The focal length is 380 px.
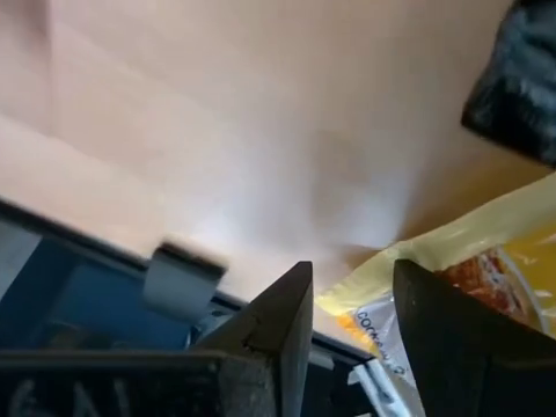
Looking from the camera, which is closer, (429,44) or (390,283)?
(429,44)

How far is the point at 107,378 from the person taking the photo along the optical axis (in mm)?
36

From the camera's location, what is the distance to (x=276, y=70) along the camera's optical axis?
0.248ft

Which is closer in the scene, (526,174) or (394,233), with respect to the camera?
(526,174)

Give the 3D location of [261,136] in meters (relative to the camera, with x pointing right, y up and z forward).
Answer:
(-0.004, 0.017, 0.090)

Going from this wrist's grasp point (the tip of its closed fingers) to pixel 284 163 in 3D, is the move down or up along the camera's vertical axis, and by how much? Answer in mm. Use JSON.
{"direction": "up", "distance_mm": 31}

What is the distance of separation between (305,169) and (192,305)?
0.270 feet

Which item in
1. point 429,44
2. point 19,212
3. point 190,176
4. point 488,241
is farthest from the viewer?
point 19,212

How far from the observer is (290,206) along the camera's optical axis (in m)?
0.106

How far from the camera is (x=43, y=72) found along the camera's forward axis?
0.311ft

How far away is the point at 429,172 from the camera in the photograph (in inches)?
3.26

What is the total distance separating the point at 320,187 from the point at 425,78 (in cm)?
3.9

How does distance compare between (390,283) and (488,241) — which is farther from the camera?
(390,283)

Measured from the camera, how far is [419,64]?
66 millimetres

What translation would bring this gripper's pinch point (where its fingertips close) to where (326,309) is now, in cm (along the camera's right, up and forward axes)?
(-0.3, -1.9, 3.2)

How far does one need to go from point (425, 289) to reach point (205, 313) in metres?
0.099

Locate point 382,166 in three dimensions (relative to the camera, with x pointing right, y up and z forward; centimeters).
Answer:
(2.5, 1.0, 8.5)

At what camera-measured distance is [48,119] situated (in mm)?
108

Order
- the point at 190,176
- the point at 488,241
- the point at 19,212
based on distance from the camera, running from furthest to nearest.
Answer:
the point at 19,212, the point at 190,176, the point at 488,241

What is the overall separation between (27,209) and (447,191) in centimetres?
15.1

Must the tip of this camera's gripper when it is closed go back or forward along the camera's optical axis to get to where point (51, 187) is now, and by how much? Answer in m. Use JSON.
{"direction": "forward", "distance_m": 0.026}

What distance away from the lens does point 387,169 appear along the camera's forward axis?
86 mm

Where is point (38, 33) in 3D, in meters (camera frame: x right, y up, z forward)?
(-0.052, 0.038, 0.086)

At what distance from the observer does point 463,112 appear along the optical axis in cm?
7.0

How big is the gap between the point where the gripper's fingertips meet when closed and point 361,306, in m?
0.026

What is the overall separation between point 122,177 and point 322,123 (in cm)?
6.8

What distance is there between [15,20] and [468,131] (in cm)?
9.9
